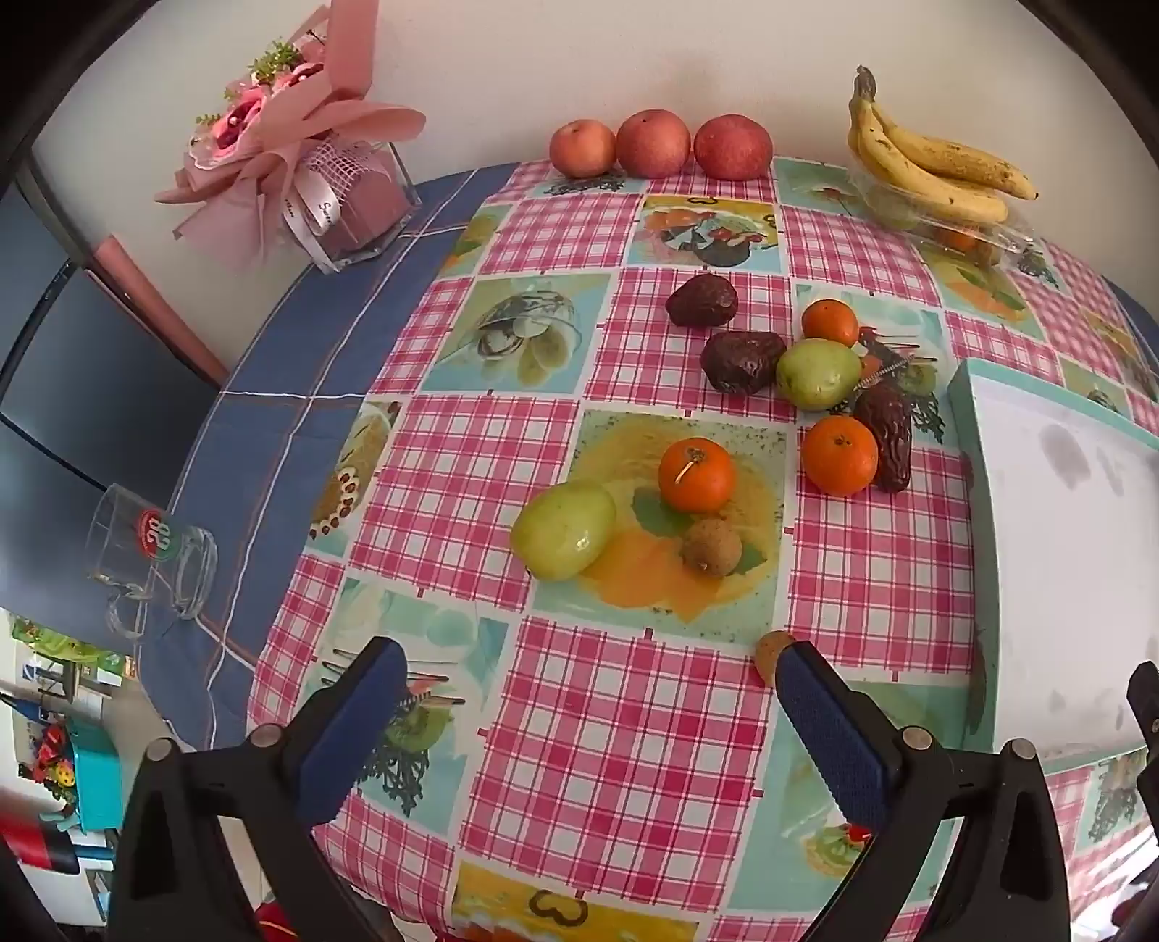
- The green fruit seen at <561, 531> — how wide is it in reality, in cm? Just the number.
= 4.6
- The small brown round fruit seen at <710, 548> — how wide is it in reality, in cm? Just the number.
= 2.5
